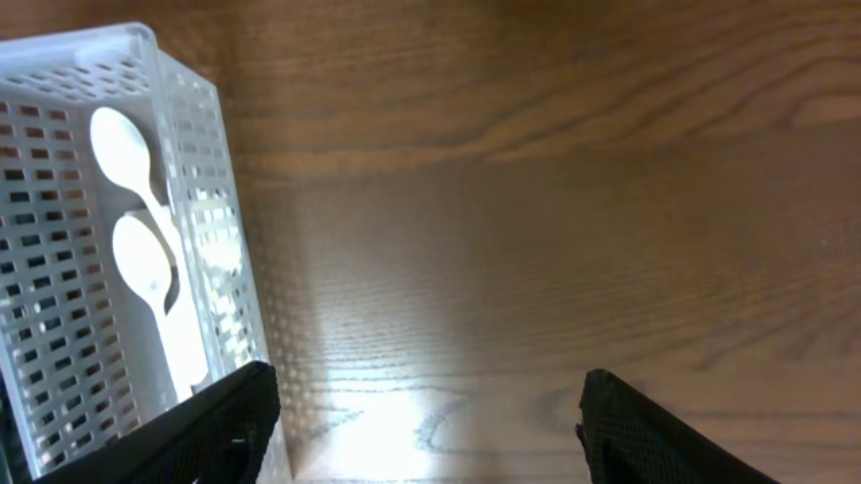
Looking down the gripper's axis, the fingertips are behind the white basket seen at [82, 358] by 159 millimetres.
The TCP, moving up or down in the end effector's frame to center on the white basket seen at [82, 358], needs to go 123 millimetres down.
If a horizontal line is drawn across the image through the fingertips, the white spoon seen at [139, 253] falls above it.
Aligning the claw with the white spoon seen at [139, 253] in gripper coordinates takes 207 millimetres left and 66 millimetres down.
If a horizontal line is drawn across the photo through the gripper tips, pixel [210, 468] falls below it.
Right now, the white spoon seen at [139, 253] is 298 millimetres from the gripper tips.
